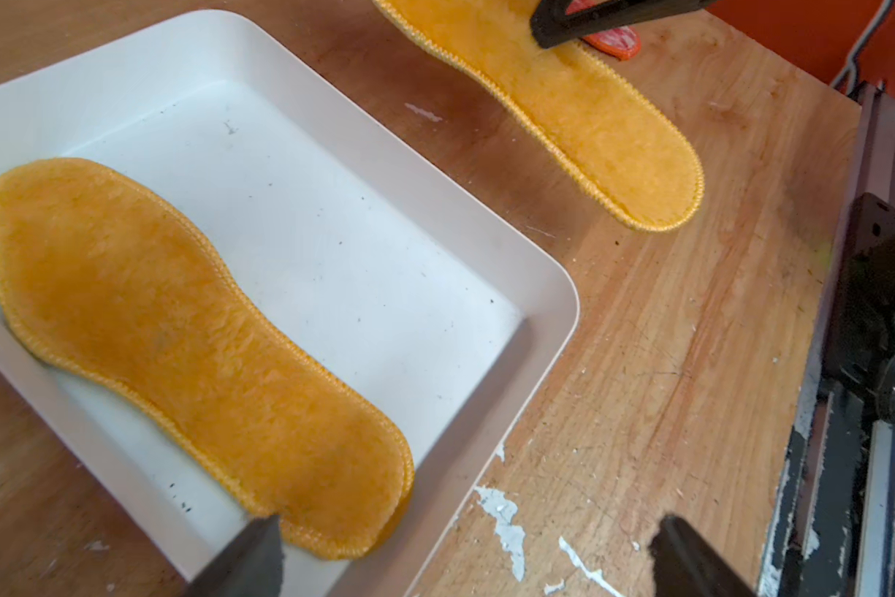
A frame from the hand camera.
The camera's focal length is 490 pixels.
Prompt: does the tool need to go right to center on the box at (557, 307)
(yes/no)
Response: yes

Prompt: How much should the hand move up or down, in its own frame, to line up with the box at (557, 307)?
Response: The gripper should go 4.4 cm down.

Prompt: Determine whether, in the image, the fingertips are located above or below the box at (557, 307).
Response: The fingertips appear below the box at (557, 307) in the image.

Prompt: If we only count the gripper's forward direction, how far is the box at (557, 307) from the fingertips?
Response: 15.1 cm ahead.

